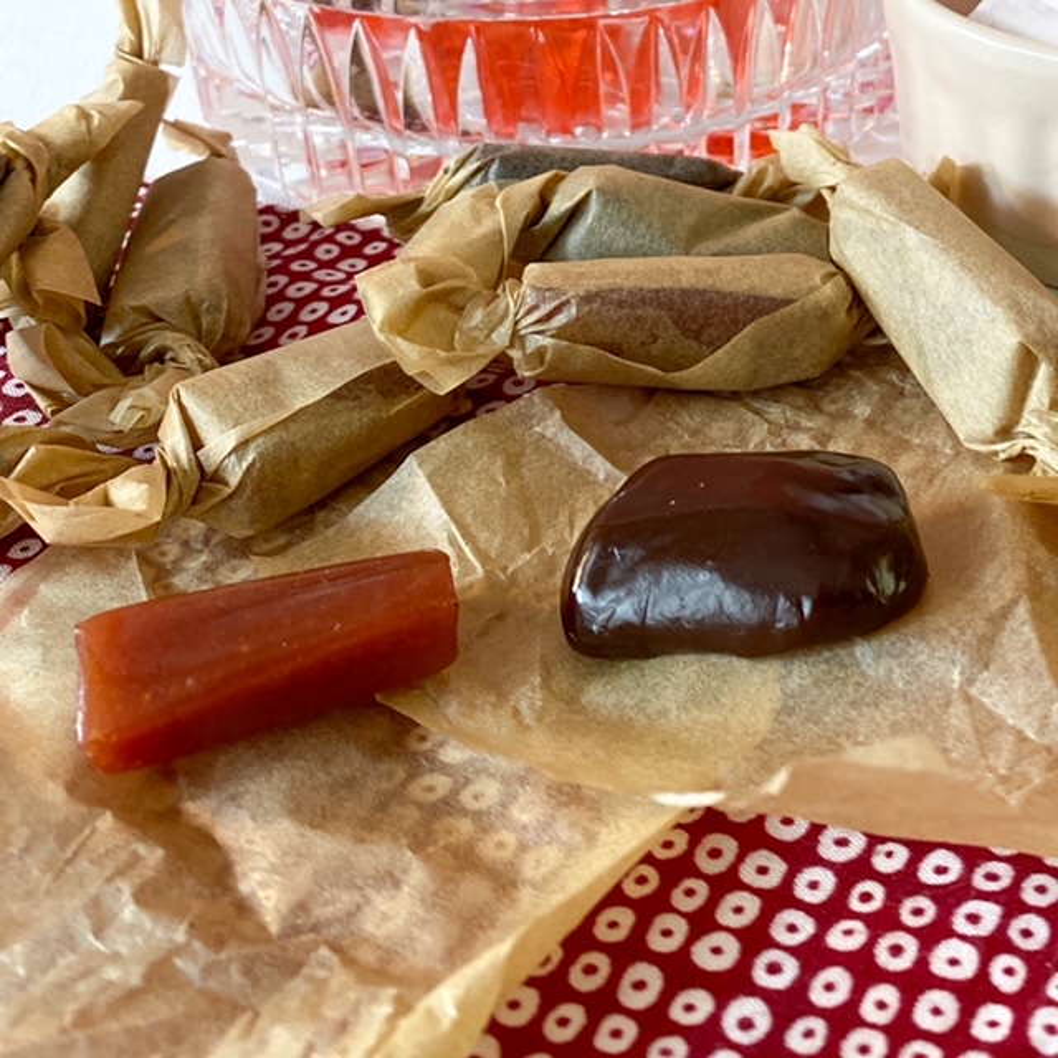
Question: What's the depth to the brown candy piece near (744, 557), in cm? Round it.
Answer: 23cm

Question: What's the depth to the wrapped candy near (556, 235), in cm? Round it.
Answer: 27cm

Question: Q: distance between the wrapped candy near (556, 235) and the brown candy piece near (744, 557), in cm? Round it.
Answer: 6cm

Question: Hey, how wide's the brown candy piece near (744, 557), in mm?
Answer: 20mm

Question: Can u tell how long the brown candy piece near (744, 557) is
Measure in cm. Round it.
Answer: 4cm

